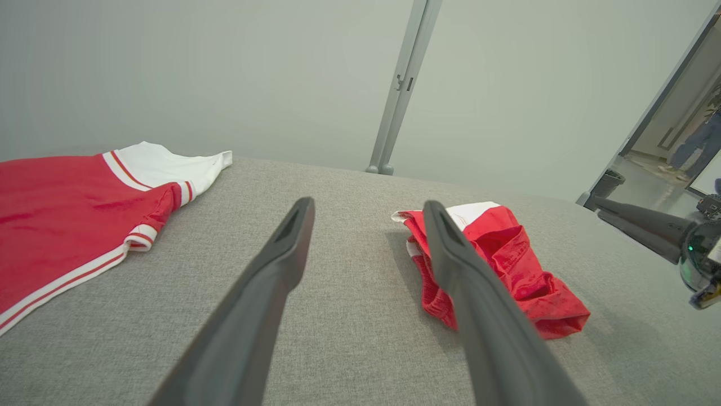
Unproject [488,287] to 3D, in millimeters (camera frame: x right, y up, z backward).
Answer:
(32, -23, -67)

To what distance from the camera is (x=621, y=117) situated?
0.914 meters

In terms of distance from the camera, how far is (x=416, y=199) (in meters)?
0.417

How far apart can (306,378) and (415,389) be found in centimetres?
7.8

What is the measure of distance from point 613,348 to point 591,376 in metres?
0.060

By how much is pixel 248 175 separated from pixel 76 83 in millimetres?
479

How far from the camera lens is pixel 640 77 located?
2.758 ft

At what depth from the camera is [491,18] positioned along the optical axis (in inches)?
25.56

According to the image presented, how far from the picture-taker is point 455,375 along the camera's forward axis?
20.6 cm

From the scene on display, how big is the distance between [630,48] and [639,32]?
0.044 meters

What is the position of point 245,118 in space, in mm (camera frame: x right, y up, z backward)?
(-264, 176, -634)

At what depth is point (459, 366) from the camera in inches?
8.31

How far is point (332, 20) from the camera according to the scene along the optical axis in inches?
22.50

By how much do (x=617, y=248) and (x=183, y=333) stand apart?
2.040 feet

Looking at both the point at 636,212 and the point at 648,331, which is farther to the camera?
the point at 648,331

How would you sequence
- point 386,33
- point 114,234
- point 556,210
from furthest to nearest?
point 386,33 > point 556,210 > point 114,234

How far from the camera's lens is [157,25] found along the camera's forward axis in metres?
0.501

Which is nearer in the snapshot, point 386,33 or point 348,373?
point 348,373

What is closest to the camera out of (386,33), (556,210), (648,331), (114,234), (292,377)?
(292,377)

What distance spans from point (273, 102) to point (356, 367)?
0.584m

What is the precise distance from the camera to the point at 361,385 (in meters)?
0.185

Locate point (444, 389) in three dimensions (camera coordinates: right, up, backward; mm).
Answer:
(62, -142, -196)

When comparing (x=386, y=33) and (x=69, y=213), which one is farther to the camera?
(x=386, y=33)
